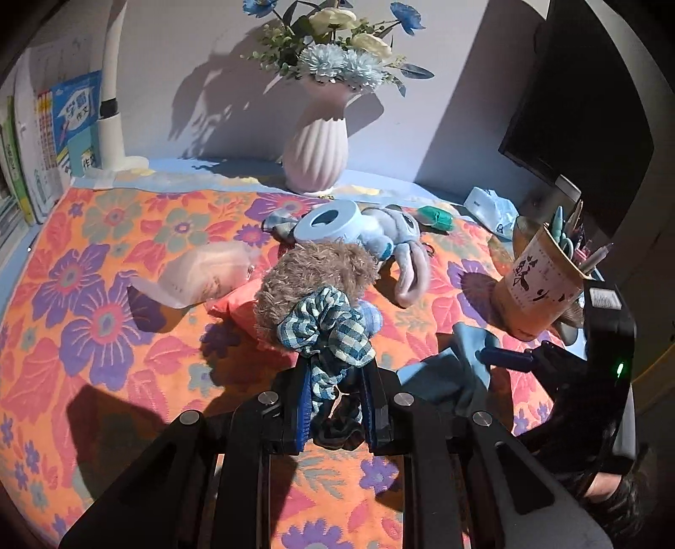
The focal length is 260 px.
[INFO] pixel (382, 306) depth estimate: 9.7 inches
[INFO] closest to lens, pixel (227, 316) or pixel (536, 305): pixel (227, 316)
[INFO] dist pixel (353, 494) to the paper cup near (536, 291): 10.5 inches
